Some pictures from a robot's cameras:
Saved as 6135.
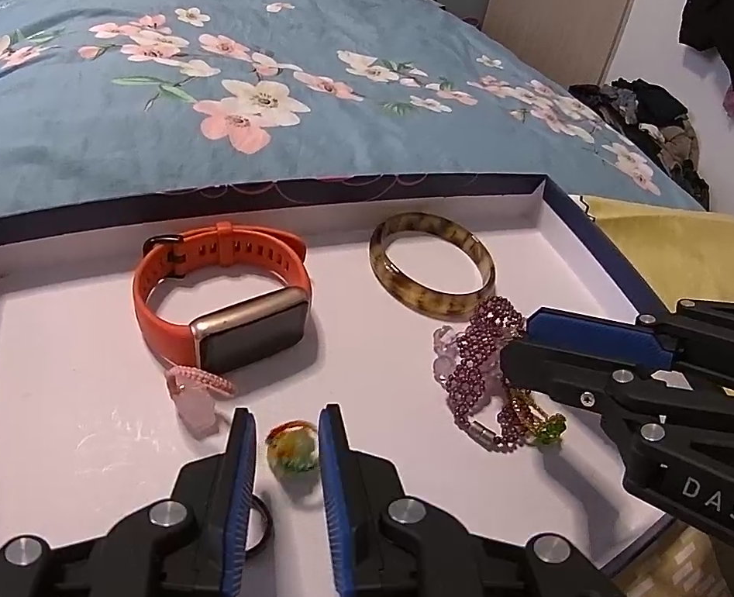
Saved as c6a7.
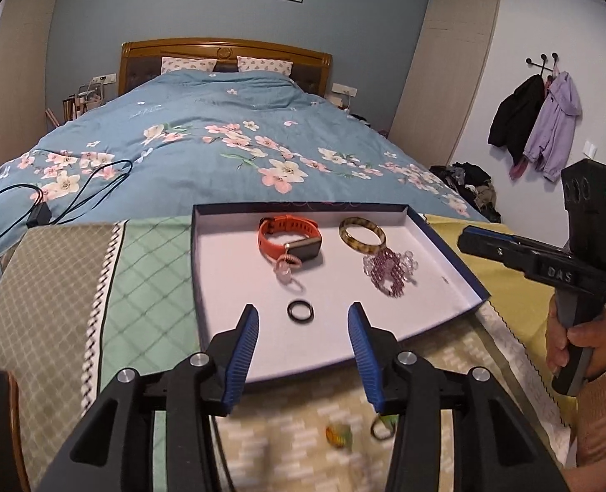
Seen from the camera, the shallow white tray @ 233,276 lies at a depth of 23.0 cm.
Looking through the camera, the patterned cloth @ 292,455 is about 12.4 cm away.
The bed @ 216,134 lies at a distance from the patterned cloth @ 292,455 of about 69.3 cm.
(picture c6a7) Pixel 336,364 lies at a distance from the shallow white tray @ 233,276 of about 12.3 cm.
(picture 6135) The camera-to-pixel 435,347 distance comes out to 19.3 cm.
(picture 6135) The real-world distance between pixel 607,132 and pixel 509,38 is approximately 176.8 cm.
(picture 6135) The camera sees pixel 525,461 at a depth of 17.0 cm.
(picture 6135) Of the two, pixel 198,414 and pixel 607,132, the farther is pixel 607,132.
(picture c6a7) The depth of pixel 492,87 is 126.1 cm.
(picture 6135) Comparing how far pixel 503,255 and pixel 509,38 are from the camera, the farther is pixel 509,38.
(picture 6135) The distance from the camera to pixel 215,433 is 14.6 cm.
